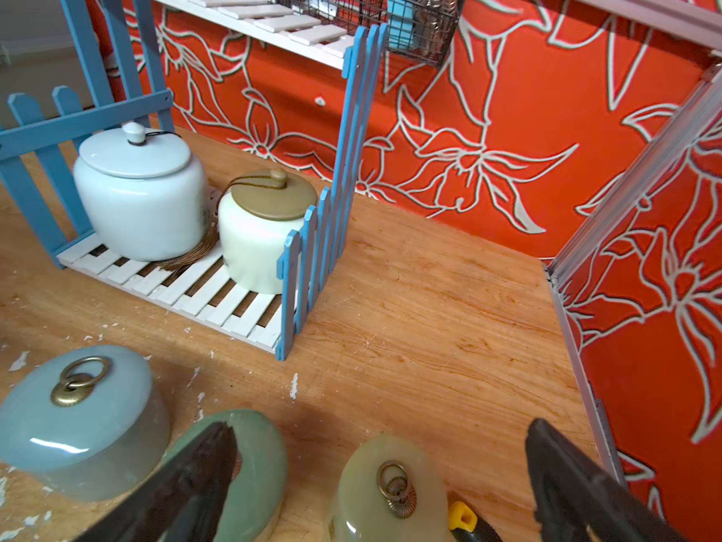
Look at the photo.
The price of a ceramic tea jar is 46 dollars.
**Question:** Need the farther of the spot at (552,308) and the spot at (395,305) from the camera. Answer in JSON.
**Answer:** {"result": "spot at (552,308)"}

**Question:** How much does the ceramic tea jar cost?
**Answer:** 46 dollars

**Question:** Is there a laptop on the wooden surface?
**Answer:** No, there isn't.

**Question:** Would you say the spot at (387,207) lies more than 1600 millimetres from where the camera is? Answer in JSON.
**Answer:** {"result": false}

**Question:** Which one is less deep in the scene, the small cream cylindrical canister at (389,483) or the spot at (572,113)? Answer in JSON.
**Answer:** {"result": "small cream cylindrical canister at (389,483)"}

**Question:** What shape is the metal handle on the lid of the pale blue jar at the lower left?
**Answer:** It is a round ring.

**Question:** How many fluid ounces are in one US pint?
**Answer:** 16 fluid ounces

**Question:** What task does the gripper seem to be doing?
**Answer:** Picking up or arranging lidded jars

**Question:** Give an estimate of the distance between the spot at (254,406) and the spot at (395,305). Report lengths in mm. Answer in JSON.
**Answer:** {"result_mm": 225}

